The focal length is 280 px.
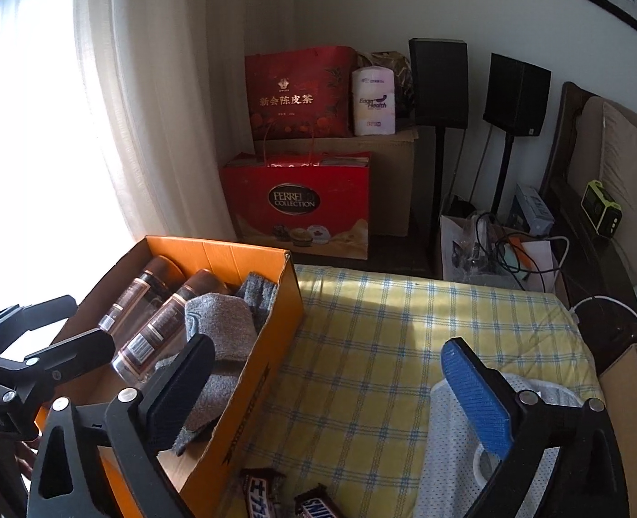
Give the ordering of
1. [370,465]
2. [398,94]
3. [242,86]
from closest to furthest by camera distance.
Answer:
1. [370,465]
2. [242,86]
3. [398,94]

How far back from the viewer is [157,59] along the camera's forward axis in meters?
0.29

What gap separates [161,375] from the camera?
7.5 cm

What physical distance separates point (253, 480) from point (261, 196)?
538 millimetres

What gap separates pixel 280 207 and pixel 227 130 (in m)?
0.23

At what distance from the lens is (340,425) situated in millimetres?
225

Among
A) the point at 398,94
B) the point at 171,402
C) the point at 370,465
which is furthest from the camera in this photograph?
the point at 398,94

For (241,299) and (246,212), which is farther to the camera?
(246,212)

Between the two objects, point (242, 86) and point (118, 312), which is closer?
point (118, 312)

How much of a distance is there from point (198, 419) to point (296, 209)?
18.66 inches

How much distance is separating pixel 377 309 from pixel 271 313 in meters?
0.15

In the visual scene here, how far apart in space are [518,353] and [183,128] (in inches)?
22.35

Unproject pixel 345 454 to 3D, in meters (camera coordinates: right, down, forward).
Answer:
(0.022, 0.173, 0.202)

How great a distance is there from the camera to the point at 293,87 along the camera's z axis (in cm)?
50.2

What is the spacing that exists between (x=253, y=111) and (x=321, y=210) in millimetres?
276

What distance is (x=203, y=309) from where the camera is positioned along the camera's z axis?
0.26m

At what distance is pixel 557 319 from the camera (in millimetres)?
262

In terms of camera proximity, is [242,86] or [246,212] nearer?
[242,86]

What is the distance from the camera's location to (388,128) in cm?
57.0

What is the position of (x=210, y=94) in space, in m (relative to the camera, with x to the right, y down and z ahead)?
(-0.222, -0.332, 0.464)

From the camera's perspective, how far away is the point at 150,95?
29.6 centimetres

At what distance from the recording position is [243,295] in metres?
0.31

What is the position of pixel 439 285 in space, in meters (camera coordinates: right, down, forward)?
(0.155, 0.034, 0.334)
